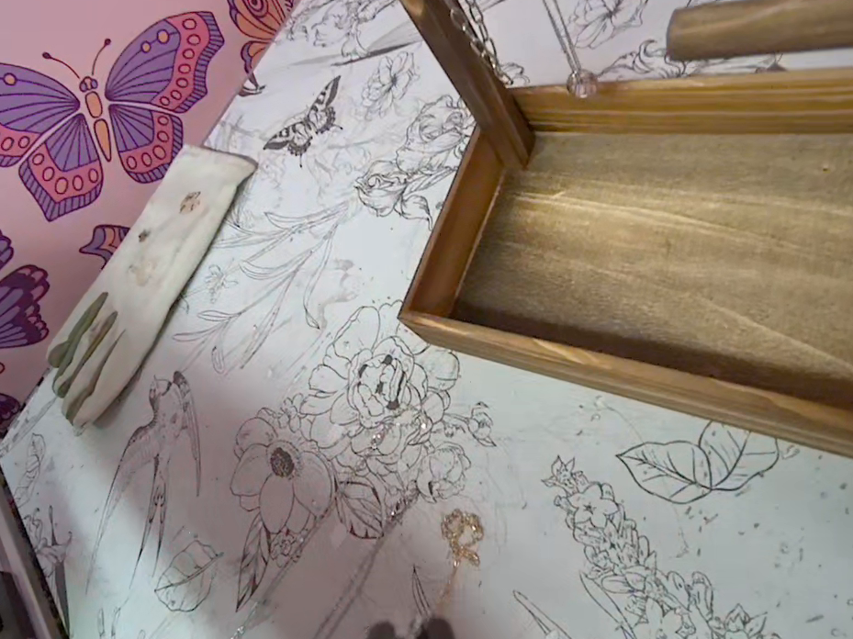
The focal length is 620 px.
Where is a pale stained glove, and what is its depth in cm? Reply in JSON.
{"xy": [113, 326], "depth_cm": 55.6}
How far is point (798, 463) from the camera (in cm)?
25.1
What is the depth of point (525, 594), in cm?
28.5
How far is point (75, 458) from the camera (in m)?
0.52
